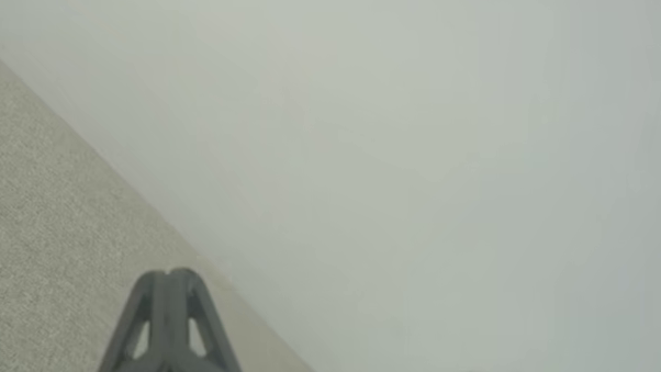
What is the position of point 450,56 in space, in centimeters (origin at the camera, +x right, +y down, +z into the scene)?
(12.0, -13.3, 62.1)

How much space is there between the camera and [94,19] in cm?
51.8

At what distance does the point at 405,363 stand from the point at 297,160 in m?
0.398

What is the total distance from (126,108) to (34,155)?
0.272 metres

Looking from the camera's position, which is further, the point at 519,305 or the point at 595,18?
the point at 519,305

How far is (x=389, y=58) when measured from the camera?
60.7cm

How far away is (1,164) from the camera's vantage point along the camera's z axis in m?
0.269

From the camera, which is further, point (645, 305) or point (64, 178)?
point (645, 305)

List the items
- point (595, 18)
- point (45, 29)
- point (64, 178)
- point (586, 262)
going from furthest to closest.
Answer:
point (586, 262) → point (595, 18) → point (45, 29) → point (64, 178)

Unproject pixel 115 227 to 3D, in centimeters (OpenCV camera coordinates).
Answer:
(-14.0, 2.6, 34.0)

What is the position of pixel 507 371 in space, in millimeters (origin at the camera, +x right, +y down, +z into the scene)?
(274, 292, 903)

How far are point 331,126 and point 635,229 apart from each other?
0.441 m

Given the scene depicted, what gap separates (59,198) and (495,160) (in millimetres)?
530

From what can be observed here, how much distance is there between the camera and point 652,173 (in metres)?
0.756

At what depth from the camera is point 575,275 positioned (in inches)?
32.32

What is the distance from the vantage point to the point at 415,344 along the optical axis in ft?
2.739

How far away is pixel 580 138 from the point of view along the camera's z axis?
708 millimetres

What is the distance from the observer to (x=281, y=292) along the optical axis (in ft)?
2.413

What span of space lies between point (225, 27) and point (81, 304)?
14.54 inches

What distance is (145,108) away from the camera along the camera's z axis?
0.571 metres

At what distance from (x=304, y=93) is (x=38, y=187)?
1.181ft

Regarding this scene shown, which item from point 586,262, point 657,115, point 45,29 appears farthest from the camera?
point 586,262

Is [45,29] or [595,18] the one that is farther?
[595,18]
